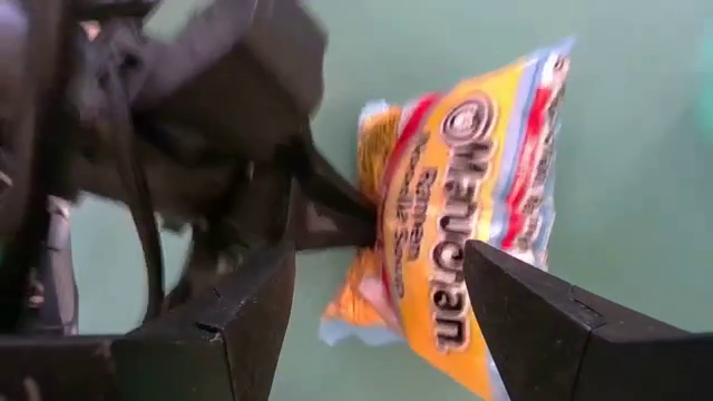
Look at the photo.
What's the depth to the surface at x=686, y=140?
148 mm, roughly.

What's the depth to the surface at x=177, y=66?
123 mm, roughly.

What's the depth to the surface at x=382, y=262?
178 mm, roughly.

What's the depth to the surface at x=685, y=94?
151 mm, roughly.

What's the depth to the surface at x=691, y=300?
140 mm, roughly.

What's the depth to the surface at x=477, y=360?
132 mm, roughly.

